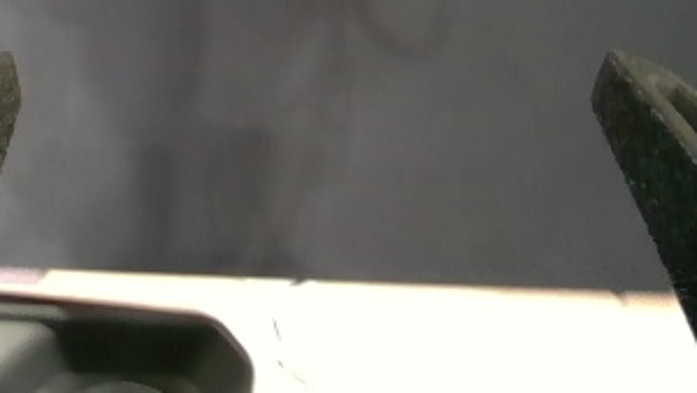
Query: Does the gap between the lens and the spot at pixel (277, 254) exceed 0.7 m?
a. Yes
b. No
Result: b. No
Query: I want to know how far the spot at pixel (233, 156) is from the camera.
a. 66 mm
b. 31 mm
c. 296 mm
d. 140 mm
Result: c. 296 mm
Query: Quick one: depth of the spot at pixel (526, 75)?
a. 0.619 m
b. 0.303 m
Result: b. 0.303 m
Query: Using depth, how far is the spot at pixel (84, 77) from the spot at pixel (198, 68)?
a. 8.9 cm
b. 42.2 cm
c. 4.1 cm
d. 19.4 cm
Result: c. 4.1 cm
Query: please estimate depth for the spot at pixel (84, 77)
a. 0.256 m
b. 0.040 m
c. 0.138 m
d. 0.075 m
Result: a. 0.256 m
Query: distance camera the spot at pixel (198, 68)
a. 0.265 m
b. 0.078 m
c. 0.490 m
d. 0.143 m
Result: a. 0.265 m
